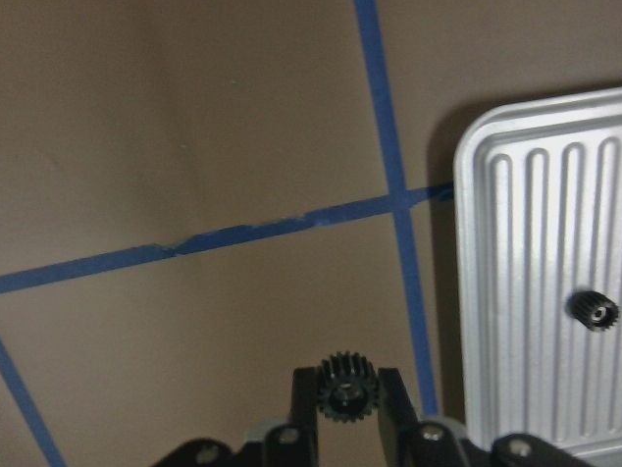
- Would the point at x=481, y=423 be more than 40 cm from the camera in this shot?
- no
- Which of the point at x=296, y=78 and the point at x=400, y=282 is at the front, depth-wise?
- The point at x=296, y=78 sits closer.
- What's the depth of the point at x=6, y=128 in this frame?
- The point at x=6, y=128 sits about 21.9 cm away.
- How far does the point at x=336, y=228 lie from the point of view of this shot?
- Depth: 24.8 cm.
